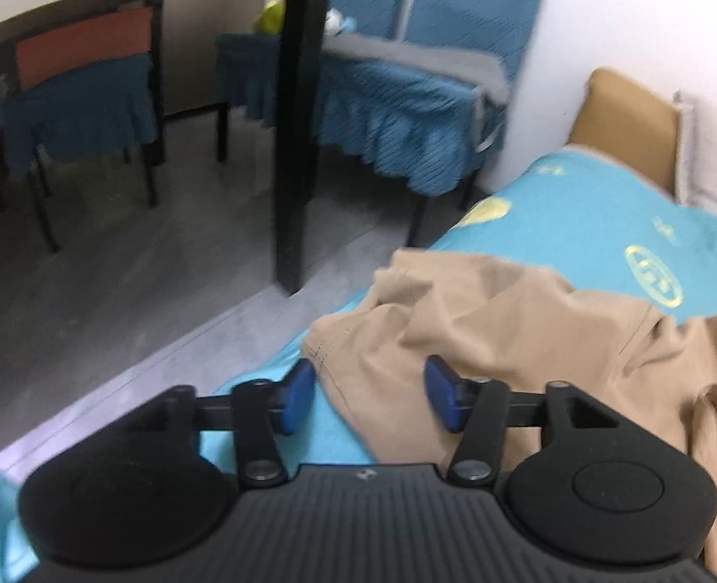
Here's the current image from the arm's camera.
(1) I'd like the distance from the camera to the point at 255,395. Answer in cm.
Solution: Looks like 8.8 cm.
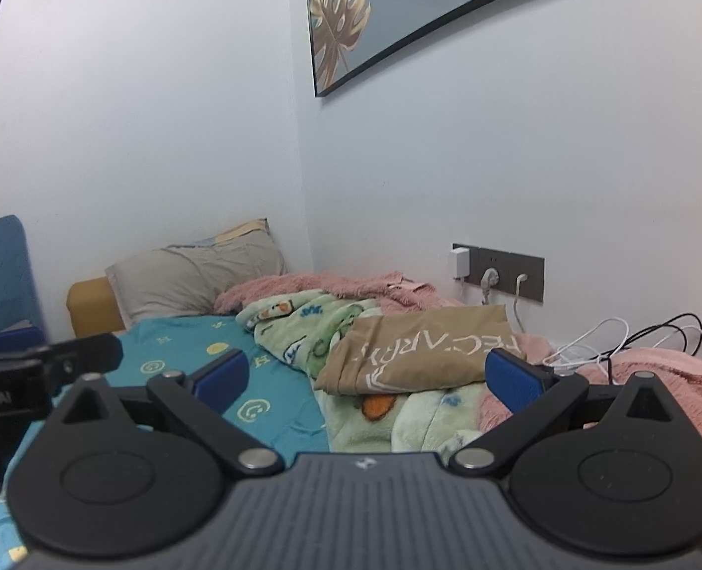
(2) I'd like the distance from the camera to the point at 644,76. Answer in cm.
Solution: Looks like 33.1 cm.
